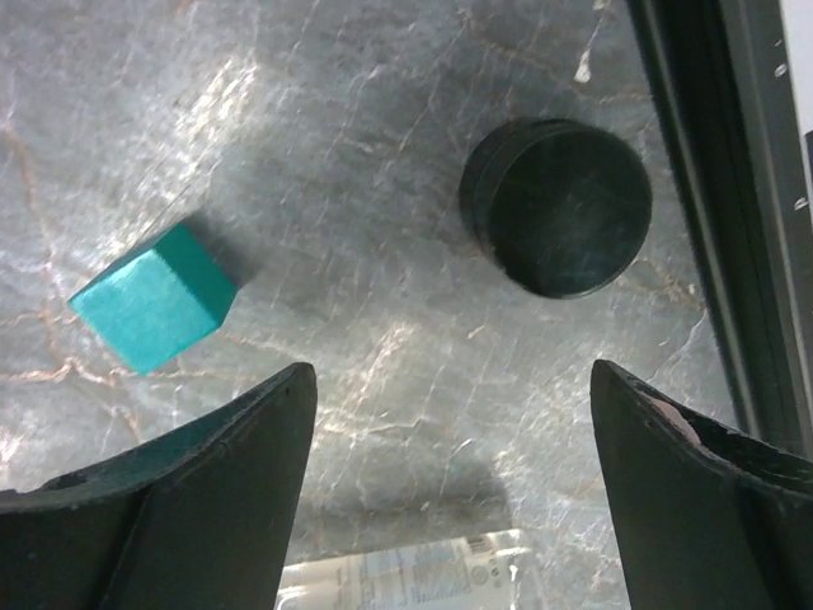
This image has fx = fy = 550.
Width across the teal cube, please.
=> To grasp the teal cube, the gripper must open about 1.3 inches.
